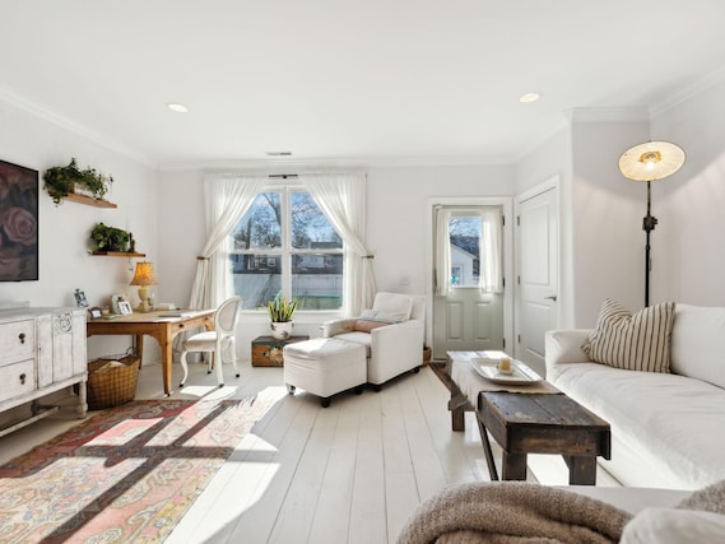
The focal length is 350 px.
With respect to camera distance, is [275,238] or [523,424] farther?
[275,238]

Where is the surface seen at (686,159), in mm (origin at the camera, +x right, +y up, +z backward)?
(2477, 859, -2728)

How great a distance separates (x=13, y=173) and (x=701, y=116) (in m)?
5.14

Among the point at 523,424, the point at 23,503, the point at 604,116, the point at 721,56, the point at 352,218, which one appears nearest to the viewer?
the point at 523,424

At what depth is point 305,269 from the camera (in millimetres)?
4512

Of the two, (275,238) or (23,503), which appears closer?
(23,503)

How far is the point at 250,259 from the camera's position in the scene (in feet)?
14.9

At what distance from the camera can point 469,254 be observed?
438 cm

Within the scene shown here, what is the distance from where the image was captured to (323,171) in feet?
14.3

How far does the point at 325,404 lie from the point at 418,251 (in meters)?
2.22

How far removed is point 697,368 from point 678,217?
1393mm

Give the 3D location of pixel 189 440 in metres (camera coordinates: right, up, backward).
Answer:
(-1.17, -1.13, -2.34)

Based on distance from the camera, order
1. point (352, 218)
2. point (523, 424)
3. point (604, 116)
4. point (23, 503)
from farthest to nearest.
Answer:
point (352, 218) → point (604, 116) → point (23, 503) → point (523, 424)

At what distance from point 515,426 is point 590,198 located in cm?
249

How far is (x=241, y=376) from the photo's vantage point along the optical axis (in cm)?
371

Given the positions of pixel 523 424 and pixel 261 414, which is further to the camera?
pixel 261 414

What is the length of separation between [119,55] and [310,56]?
3.91 feet

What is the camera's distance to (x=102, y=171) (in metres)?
3.55

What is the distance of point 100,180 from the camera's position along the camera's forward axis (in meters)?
3.27

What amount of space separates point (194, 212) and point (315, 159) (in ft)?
5.57

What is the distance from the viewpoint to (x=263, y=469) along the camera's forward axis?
6.58 ft

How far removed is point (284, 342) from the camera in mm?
4052

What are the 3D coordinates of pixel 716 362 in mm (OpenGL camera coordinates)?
(1919, -491, -1934)
